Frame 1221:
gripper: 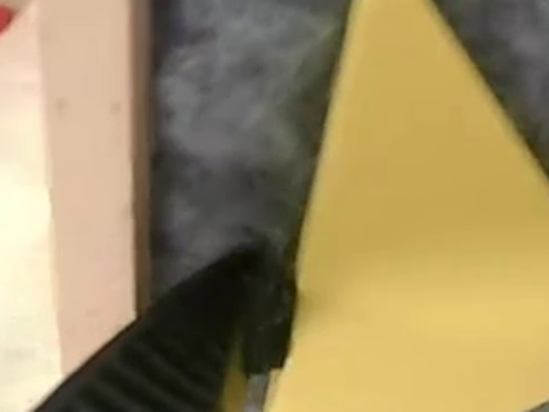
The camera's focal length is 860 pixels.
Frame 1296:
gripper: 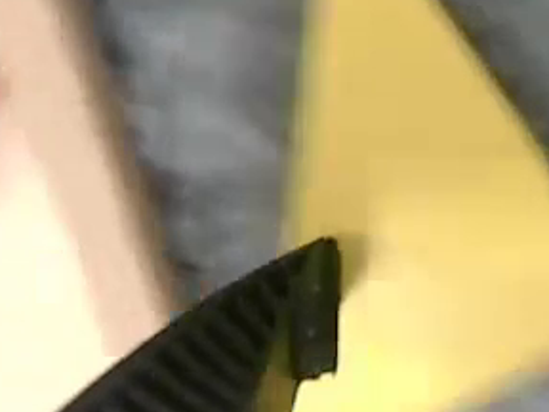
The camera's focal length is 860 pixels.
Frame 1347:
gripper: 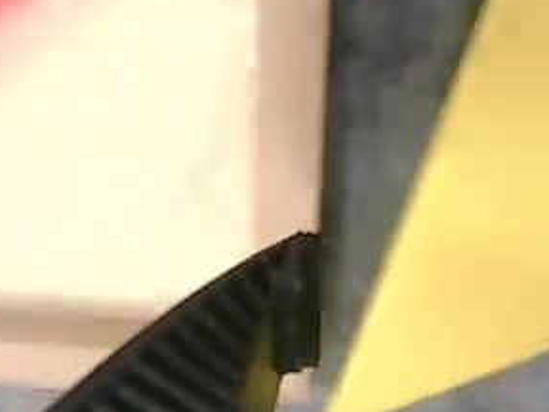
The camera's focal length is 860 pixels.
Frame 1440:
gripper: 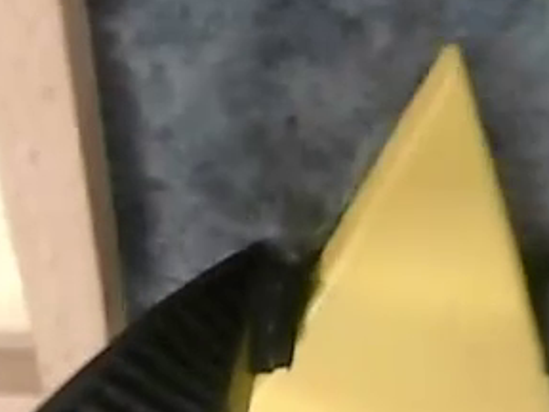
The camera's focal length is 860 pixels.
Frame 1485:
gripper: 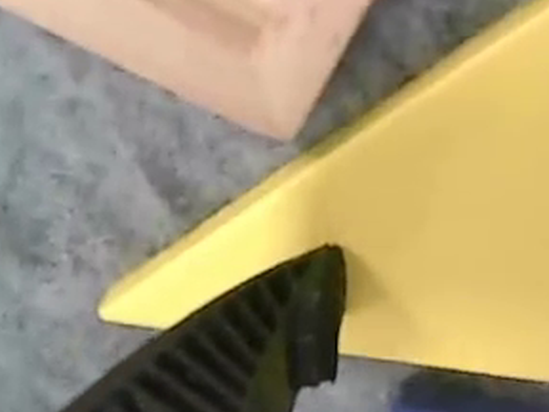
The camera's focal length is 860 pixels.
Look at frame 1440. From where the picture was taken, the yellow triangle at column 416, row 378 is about 12.3cm away.
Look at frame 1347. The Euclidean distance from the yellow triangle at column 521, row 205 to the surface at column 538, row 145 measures 1.1cm.
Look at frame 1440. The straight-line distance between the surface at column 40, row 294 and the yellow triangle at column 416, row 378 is 5.2cm.
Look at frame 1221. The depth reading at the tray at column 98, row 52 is 9.4cm.
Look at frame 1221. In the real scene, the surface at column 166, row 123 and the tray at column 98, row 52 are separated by 1.6cm, point to point.
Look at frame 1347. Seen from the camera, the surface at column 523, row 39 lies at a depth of 12.7cm.
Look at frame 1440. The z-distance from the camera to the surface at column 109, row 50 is 9.9cm.
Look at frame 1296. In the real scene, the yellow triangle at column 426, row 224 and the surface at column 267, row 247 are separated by 2.7cm, point to point.
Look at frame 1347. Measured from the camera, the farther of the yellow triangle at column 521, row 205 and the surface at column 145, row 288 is the surface at column 145, row 288.
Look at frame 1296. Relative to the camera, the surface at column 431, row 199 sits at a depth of 11.4cm.
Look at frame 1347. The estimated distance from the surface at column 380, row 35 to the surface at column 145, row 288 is 6.6cm.
